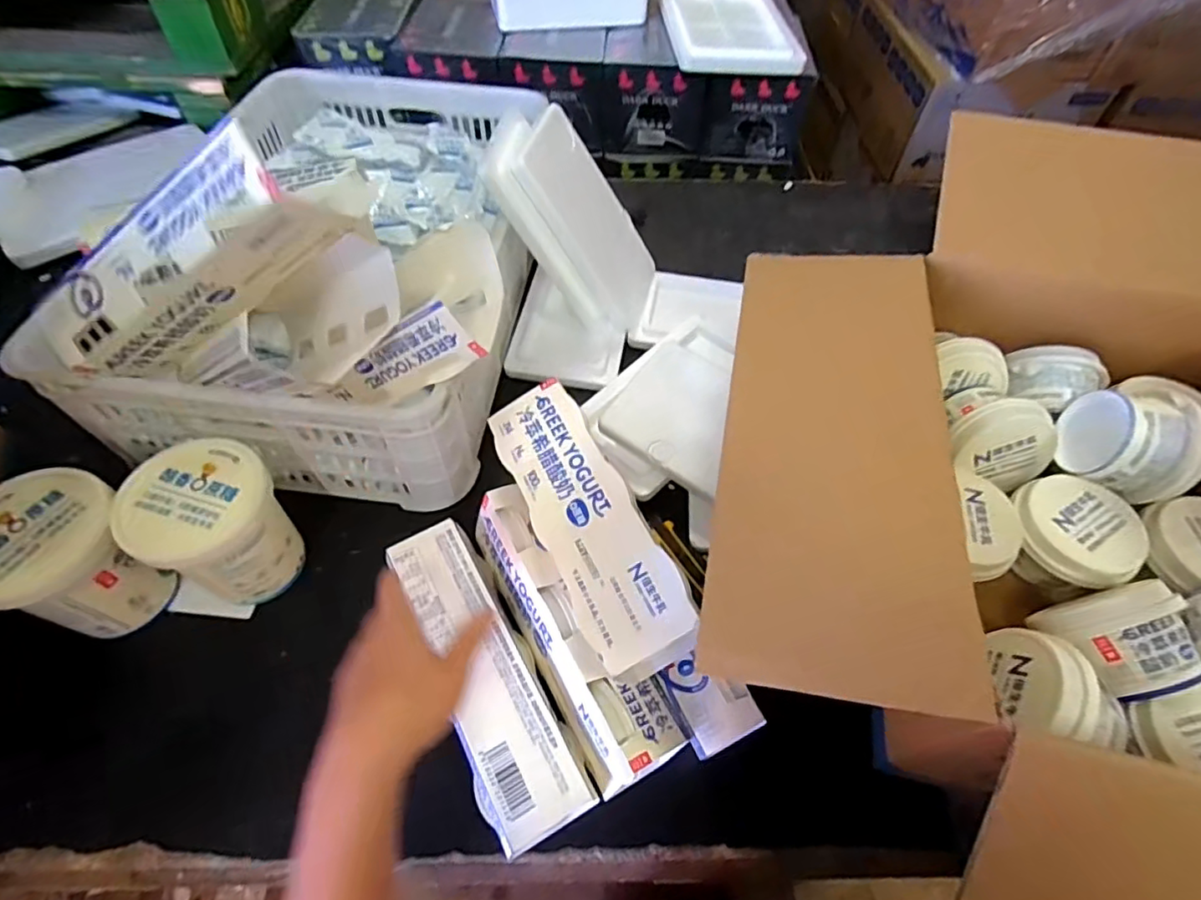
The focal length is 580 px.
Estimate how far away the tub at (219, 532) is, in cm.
54.4
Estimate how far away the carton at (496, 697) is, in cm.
51.4
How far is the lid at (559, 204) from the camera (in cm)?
72.9
